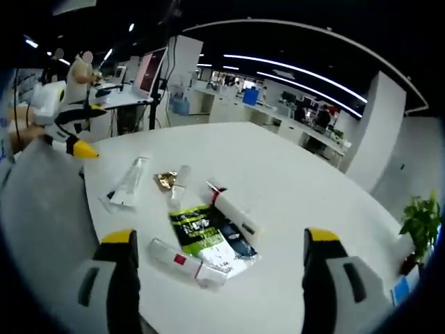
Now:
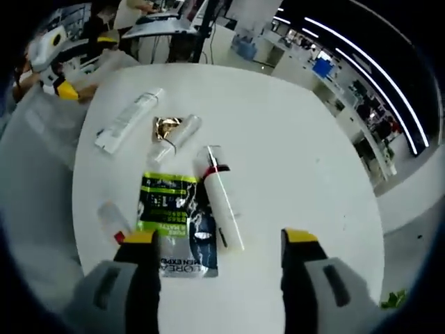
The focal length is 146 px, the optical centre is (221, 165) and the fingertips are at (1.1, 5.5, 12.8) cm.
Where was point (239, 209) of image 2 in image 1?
[247, 208]
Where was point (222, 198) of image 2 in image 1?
[233, 206]
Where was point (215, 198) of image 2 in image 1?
[227, 210]
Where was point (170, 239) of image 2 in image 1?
[214, 247]
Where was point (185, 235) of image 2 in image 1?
[223, 240]
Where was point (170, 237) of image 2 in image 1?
[213, 246]
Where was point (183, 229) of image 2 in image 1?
[219, 238]
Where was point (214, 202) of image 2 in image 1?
[228, 213]
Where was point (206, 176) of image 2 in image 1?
[214, 200]
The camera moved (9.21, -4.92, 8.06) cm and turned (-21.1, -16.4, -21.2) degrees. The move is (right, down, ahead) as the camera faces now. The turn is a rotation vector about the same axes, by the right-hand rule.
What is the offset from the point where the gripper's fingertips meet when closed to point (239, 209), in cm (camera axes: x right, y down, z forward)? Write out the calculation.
In image 1: (247, 208)
Lens distortion: small
With the camera's turn undone = (247, 208) rotated by (21.1, 16.4, 21.2) degrees = (282, 170)
Parallax in x = 282 - 239 = 43 px
Pixels from centre = 282 - 221 = 61 px
Depth = (focal length * move right - pixels from centre * move ahead) / parallax = (146 * 9.21 - 61 * 8.06) / 43 = (1344.66 - 491.66) / 43 = 853 / 43 = 19.8 cm
Right of the camera ≈ 2.6 cm
Down from the camera ≈ 6.0 cm
Offset = (right, down, depth) - fingertips = (2.6, 6.0, 19.8) - (1.1, 5.5, 12.8) = (1.5, 0.5, 7.0) cm
Would the fingertips close on that exact spot? no
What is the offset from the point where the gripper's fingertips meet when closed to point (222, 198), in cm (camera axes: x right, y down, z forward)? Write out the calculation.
In image 1: (233, 206)
Lens distortion: small
With the camera's turn undone = (233, 206) rotated by (21.1, 16.4, 21.2) degrees = (269, 162)
Parallax in x = 269 - 222 = 47 px
Pixels from centre = 269 - 221 = 48 px
Depth = (focal length * move right - pixels from centre * move ahead) / parallax = (146 * 9.21 - 48 * 8.06) / 47 = (1344.66 - 386.88) / 47 = 957.78 / 47 = 20.4 cm
Right of the camera = (x - centre x) * depth / focal length = (222 - 221) * 20.4 / 146 = 0.1 cm
Down from the camera = (y - centre y) * depth / focal length = (198 - 165) * 20.4 / 146 = 4.6 cm
Offset = (right, down, depth) - fingertips = (0.1, 4.6, 20.4) - (1.1, 5.5, 12.8) = (-1.0, -0.9, 7.6) cm
Would the fingertips close on that exact spot? no
